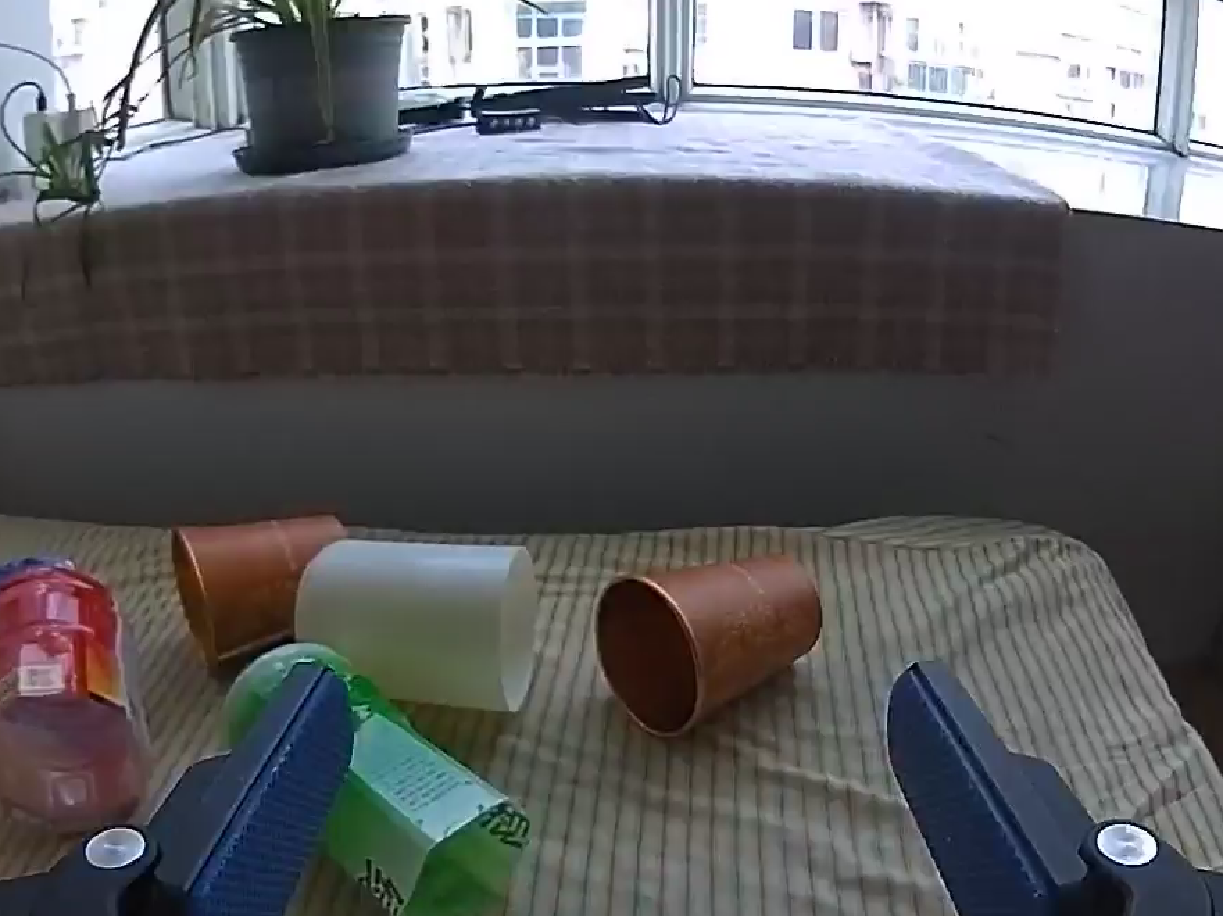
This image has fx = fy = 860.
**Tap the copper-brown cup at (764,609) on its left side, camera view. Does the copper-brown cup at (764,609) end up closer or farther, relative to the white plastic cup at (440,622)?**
farther

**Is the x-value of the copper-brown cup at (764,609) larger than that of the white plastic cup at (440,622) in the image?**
yes

